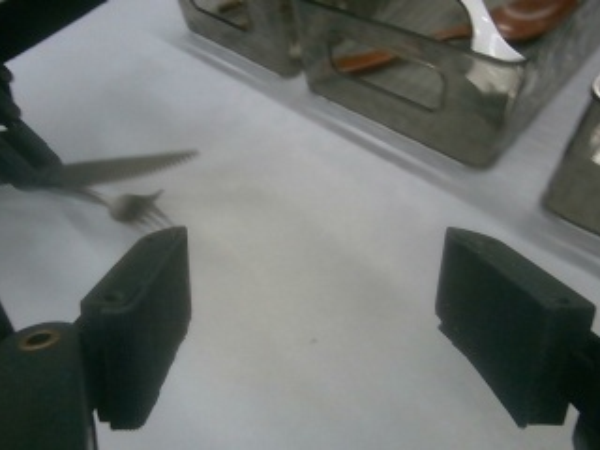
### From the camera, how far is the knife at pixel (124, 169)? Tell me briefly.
27.1cm.

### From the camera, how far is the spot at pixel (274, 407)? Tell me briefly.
19.6cm.

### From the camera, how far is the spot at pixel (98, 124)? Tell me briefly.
34.0cm.

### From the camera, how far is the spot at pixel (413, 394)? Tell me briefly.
19.1cm.

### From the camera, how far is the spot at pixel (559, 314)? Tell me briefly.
6.9cm.

